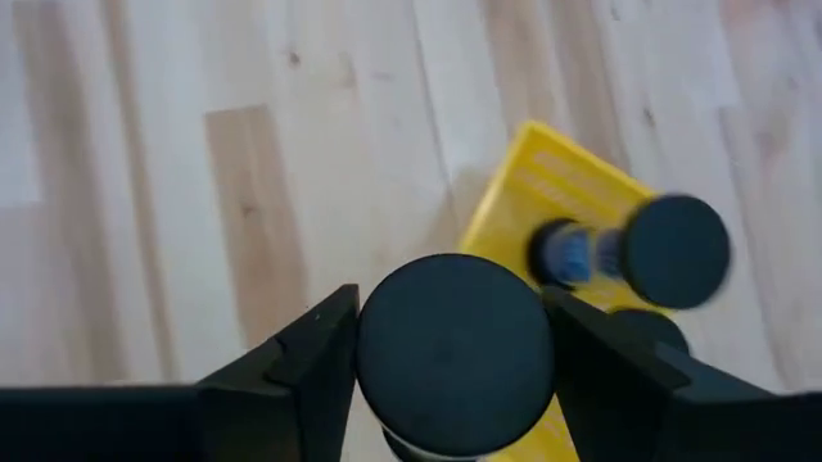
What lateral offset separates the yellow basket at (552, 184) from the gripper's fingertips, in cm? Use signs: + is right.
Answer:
7.0
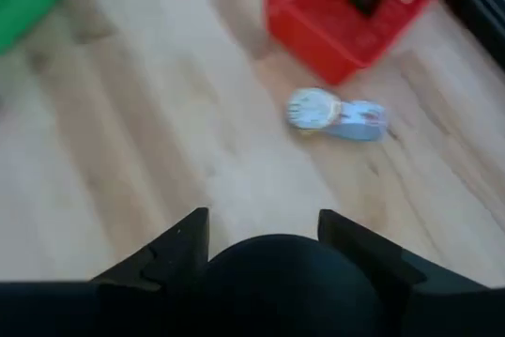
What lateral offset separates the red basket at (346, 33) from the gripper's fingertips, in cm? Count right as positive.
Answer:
9.8
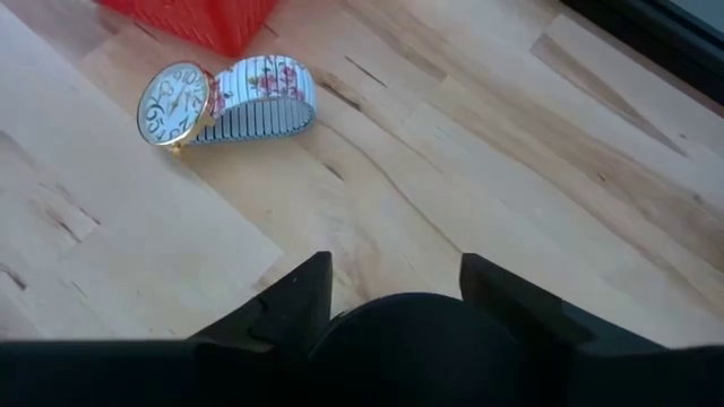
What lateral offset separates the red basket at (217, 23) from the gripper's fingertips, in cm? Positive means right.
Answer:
-7.7
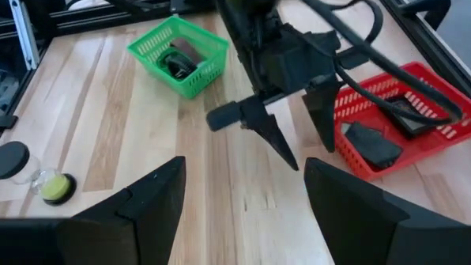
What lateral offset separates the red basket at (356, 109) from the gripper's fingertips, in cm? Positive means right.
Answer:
17.6
